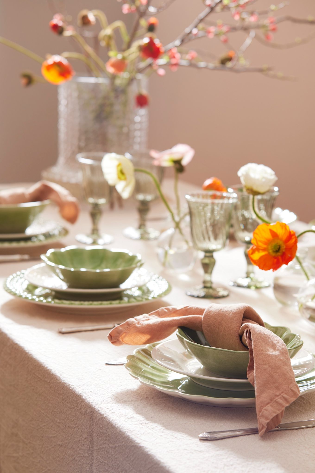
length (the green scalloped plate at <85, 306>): 0.27 meters
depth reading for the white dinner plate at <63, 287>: 1.45 meters
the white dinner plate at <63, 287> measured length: 0.21 meters
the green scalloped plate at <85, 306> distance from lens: 1.40 meters
